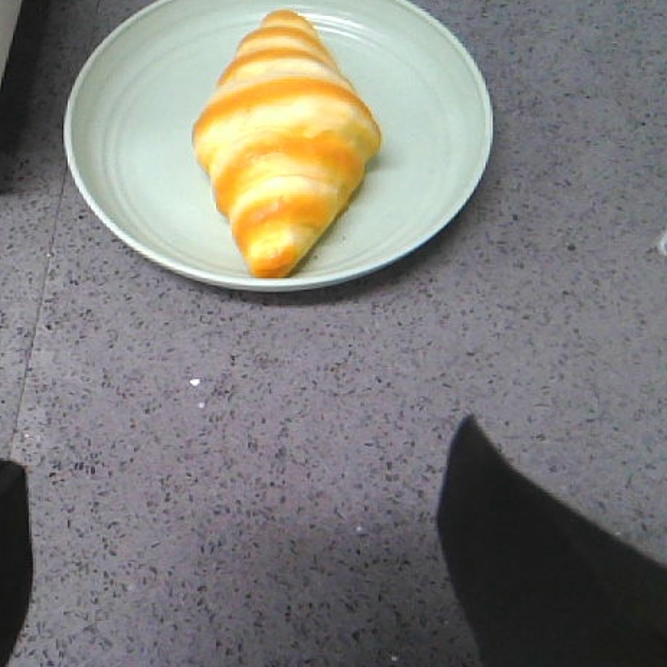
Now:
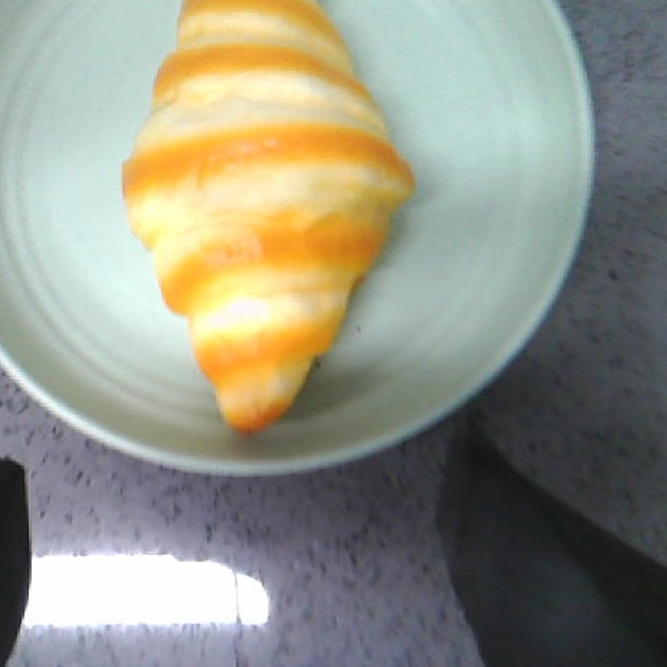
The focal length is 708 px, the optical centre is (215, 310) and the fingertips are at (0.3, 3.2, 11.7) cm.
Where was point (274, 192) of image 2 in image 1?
[294, 112]
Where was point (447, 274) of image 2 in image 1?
[403, 205]
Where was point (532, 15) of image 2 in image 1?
[454, 61]
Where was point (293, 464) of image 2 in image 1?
[299, 281]
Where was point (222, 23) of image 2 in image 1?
[265, 41]
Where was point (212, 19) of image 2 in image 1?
[259, 41]
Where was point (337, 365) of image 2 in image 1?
[329, 258]
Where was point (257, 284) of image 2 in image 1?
[280, 168]
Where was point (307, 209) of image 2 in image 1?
[314, 124]
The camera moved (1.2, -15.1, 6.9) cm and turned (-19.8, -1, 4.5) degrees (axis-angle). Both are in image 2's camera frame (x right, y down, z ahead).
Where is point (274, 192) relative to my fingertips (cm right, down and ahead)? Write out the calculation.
In image 1: (294, 112)
Lens distortion: small
Corrected for the turn = (294, 112) rotated by (19.8, 1, -4.5) degrees = (293, -202)
Parallax in y = -202 - 192 = -394 px
Pixels from centre = -202 - 310 = -512 px
Depth = (focal length * move down - pixels from centre * move ahead) / parallax = (708 * (-15.1) - (-512) * 6.9) / (-394) = (-10690.8 - (-3532.8)) / (-394) = -7158 / (-394) = 18.2 cm
Right of the camera = (x - centre x) * depth / focal length = (274 - 215) * 18.2 / 708 = 1.5 cm
Down from the camera = (y - centre y) * depth / focal length = (192 - 310) * 18.2 / 708 = -3.0 cm
From the fingertips = (right, down, depth) - fingertips = (1.5, -3.0, 18.2) - (0.3, 3.2, 11.7) = (1.2, -6.2, 6.5) cm
Is that point where the fingertips would close? no
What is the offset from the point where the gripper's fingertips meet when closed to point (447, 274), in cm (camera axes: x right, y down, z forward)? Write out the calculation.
In image 1: (403, 205)
Lens distortion: small
Corrected for the turn = (403, 205) rotated by (19.8, 1, -4.5) degrees = (421, -89)
Parallax in y = -89 - 274 = -363 px
Pixels from centre = -89 - 310 = -399 px
Depth = (focal length * move down - pixels from centre * move ahead) / parallax = (708 * (-15.1) - (-399) * 6.9) / (-363) = (-10690.8 - (-2753.1)) / (-363) = -7937.7 / (-363) = 21.9 cm
Right of the camera = (x - centre x) * depth / focal length = (447 - 215) * 21.9 / 708 = 7.2 cm
Down from the camera = (y - centre y) * depth / focal length = (274 - 310) * 21.9 / 708 = -1.1 cm
From the fingertips = (right, down, depth) - fingertips = (7.2, -1.1, 21.9) - (0.3, 3.2, 11.7) = (6.9, -4.3, 10.2) cm
Is that point where the fingertips would close? no
